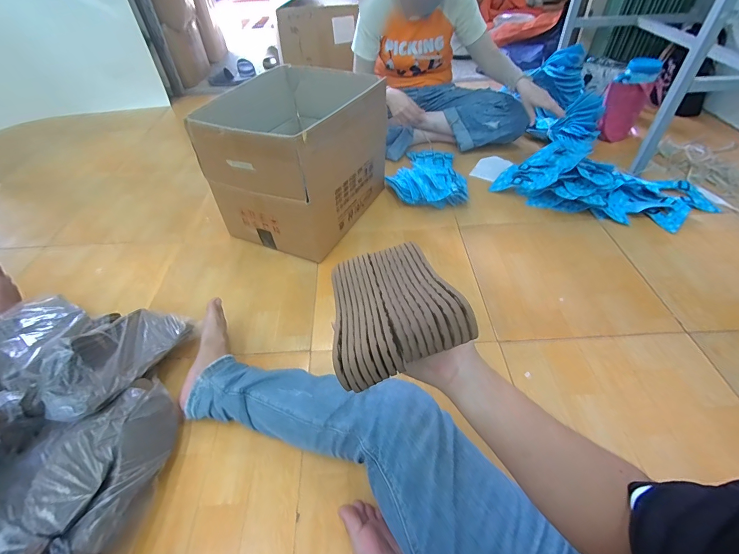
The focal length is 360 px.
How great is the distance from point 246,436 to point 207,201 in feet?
2.64

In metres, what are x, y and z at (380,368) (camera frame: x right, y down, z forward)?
(0.008, 0.068, 0.270)

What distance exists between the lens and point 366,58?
1.34 m

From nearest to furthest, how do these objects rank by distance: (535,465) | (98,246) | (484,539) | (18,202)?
(535,465), (484,539), (98,246), (18,202)

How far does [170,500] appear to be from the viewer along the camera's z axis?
0.59 meters

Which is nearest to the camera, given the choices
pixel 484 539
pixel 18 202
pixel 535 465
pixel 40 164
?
pixel 535 465

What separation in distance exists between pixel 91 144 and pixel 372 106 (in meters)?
1.29

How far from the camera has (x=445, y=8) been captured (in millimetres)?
1250

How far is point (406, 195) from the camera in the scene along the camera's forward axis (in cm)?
111.2

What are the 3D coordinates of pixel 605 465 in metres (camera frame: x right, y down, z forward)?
(0.205, 0.164, 0.315)

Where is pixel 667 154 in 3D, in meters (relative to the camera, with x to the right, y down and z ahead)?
(1.068, -0.441, 1.300)

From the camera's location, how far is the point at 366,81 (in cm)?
101.7

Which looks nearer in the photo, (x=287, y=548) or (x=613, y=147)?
(x=287, y=548)

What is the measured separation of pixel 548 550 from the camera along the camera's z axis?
0.41 meters

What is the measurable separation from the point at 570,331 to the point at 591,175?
555 millimetres

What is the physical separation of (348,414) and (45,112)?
213.2 cm

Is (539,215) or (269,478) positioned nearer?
(269,478)

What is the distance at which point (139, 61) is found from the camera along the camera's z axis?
66.90 inches

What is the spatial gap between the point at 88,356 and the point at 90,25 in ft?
5.72

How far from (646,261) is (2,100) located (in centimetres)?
252.6

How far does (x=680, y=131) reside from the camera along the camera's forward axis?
1.47 meters

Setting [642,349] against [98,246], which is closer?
[642,349]

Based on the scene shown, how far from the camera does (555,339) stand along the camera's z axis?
77.5 centimetres
